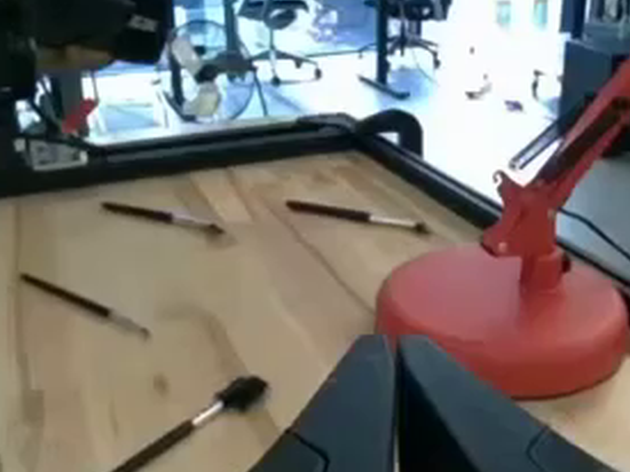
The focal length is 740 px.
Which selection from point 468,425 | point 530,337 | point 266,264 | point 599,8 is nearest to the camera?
point 468,425

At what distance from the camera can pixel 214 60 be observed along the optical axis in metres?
4.027

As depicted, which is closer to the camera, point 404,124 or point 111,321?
point 111,321

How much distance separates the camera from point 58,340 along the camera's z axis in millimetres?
457

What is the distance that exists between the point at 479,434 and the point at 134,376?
1.214 ft

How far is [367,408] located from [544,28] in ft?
17.085

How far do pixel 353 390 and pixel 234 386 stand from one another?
1.052 feet

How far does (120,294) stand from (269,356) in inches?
5.34

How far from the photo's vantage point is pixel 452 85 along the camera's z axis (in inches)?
181.63

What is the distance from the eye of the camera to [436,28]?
198.74 inches

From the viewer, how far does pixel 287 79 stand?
4752mm

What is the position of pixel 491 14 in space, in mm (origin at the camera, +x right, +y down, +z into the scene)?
(1179, -1475, 4960)

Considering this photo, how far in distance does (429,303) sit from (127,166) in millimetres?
414

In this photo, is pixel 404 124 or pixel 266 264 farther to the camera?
pixel 404 124

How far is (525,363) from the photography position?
0.381m

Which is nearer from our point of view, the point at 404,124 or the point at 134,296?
the point at 134,296

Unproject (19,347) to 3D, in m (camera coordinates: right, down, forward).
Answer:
(-0.178, 0.067, 0.453)

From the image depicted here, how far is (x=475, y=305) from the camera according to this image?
0.422 metres

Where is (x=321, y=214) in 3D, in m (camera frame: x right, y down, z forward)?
(0.006, -0.019, 0.638)

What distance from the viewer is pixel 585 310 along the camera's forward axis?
1.364ft

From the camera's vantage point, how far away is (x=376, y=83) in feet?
15.318

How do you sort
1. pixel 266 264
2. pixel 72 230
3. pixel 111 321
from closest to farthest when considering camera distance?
pixel 111 321 < pixel 266 264 < pixel 72 230

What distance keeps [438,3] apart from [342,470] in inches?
203.92
